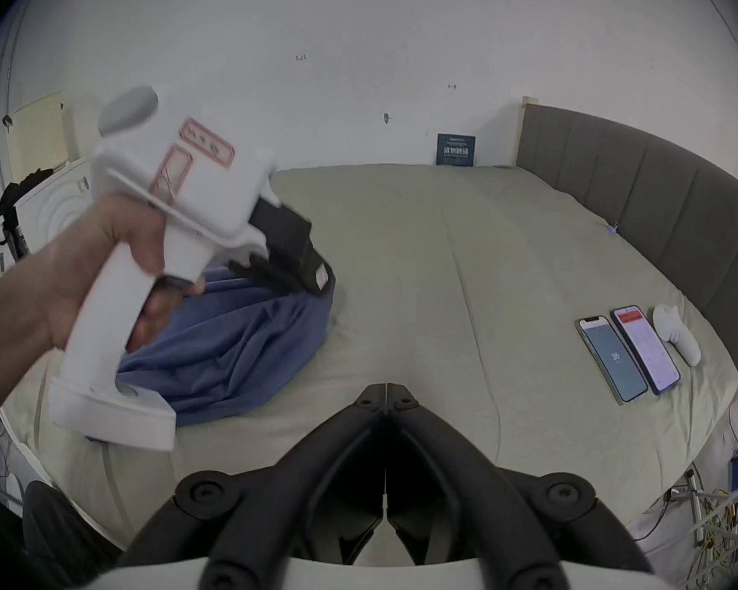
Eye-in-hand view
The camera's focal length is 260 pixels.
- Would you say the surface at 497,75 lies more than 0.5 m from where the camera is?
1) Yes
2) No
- 1) Yes
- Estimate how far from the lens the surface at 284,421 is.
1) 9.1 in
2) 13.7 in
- 1) 9.1 in
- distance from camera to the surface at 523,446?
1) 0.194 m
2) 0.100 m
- 1) 0.194 m
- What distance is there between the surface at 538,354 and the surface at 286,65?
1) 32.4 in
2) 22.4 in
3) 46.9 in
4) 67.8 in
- 3) 46.9 in
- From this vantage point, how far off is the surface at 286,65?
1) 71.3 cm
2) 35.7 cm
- 1) 71.3 cm
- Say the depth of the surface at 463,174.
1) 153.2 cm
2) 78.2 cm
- 2) 78.2 cm
